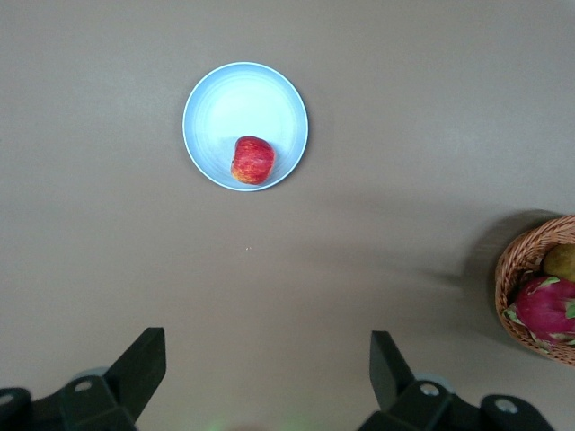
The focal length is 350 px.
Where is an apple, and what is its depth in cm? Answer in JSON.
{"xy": [254, 154], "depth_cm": 50.8}
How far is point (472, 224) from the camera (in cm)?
60.3
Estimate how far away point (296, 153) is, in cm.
56.1
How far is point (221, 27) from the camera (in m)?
0.540
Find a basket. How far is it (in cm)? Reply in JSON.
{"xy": [519, 260], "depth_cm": 59.8}
